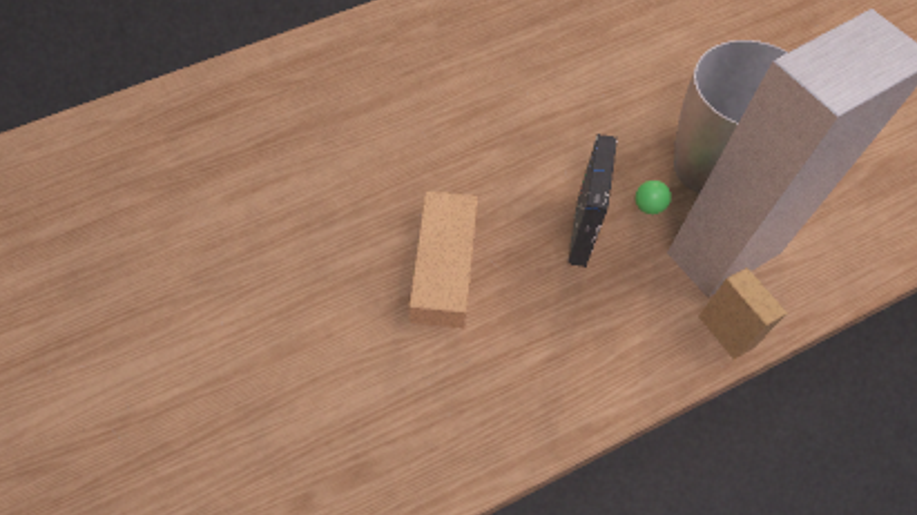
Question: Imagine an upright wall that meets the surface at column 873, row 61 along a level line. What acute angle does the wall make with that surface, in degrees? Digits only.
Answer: 90

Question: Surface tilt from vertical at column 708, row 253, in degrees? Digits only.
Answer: 0

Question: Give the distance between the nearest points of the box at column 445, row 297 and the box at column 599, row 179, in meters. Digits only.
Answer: 0.086

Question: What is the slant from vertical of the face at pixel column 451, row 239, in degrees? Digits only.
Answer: 90

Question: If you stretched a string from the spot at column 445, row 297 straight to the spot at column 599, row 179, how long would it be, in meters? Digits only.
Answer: 0.157

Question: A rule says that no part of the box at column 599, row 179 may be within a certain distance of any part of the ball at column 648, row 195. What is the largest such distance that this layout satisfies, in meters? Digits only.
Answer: 0.034

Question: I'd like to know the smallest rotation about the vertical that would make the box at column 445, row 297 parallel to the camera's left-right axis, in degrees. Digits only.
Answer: 85

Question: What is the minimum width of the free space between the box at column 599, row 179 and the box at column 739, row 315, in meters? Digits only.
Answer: 0.104

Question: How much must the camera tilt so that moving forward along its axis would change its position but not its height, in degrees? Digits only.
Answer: 59

